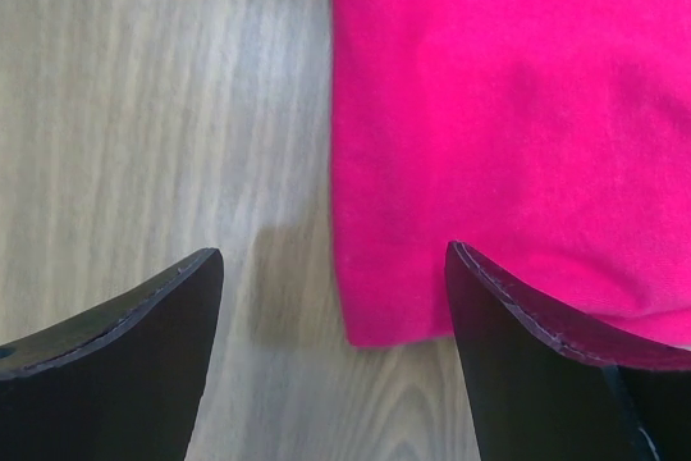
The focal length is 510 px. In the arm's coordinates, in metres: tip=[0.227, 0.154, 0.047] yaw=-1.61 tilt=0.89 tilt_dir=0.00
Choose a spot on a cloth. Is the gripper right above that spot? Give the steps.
Cloth: pixel (544, 86)
Where the gripper would land: (336, 248)
Offset right in the picture ≈ 0.067 m
Offset up in the picture ≈ 0.050 m
Picture right, in the arm's axes = (cos(yaw), sin(yaw)) = (cos(-1.61), sin(-1.61)) = (-0.039, -0.999)
Picture up, in the arm's axes = (-sin(yaw), cos(yaw)) = (0.999, -0.039)
Move = offset right * picture right + offset up * picture up = 0.067 * (-0.039, -0.999) + 0.050 * (0.999, -0.039) = (0.047, -0.069) m
Target = tip + move = (0.227, 0.154) + (0.047, -0.069) = (0.274, 0.085) m
Length of the move = sqrt(0.047^2 + (-0.069)^2) = 0.083 m
Lined up (within 0.02 m)? 0.083 >= 0.02, so no
